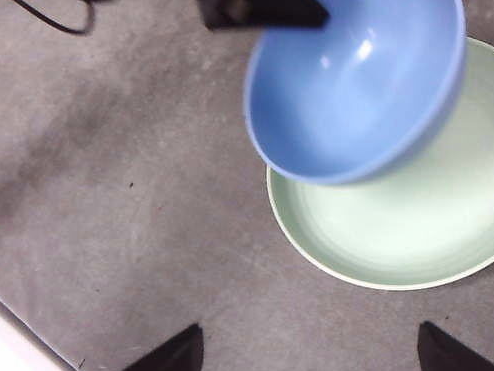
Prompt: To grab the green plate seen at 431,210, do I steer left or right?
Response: right

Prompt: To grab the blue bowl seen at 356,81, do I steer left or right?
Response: right

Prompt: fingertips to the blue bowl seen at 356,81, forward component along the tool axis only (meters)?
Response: 0.193

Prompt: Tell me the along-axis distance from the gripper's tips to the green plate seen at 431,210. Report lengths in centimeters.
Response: 20.0

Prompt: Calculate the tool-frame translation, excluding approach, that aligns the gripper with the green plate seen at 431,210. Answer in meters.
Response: right 0.087 / down 0.031

